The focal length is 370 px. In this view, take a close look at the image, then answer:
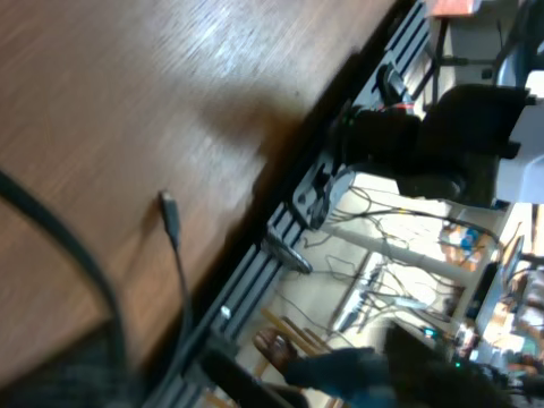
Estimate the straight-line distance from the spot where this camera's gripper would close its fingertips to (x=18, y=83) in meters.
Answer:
0.181

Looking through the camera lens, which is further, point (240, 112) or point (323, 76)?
point (323, 76)

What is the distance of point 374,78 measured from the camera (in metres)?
0.380

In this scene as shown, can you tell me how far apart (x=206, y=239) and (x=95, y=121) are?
5.03 inches

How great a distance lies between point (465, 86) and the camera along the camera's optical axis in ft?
0.953

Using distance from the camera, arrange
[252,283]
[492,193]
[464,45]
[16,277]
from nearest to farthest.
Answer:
[16,277] < [492,193] < [252,283] < [464,45]

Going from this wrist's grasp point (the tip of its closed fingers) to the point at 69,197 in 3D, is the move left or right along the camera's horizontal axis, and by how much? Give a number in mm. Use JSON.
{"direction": "left", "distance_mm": 117}

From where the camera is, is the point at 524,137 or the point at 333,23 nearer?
the point at 524,137

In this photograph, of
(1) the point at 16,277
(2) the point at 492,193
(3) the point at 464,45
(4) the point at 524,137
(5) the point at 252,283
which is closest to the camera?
(1) the point at 16,277

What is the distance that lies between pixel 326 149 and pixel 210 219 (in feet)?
0.428

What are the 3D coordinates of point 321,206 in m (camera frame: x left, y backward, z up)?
(-0.048, -0.362, -0.003)

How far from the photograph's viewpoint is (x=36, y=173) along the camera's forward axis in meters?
0.200

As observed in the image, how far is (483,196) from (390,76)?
6.76 inches

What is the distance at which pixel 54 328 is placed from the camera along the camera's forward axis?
229mm

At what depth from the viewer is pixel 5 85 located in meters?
0.180

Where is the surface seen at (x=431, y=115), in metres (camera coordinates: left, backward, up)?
(-0.126, -0.294, 0.070)

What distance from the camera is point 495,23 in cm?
193.7

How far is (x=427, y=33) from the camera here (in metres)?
0.443

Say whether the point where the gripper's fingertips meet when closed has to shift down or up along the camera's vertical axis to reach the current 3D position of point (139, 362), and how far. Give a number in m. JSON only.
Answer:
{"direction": "down", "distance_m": 0.090}

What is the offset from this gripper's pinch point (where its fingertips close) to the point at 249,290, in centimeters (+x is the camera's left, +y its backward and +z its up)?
(1.7, -24.2, -4.6)

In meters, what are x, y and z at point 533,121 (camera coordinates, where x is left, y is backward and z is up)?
(-0.179, -0.255, 0.056)

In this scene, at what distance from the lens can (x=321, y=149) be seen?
0.345m

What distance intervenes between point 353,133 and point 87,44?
23.5 cm

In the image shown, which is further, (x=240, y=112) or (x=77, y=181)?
(x=240, y=112)

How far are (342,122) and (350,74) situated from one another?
6.8cm

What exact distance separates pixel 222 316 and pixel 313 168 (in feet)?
0.514

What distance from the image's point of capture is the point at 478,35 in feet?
6.515
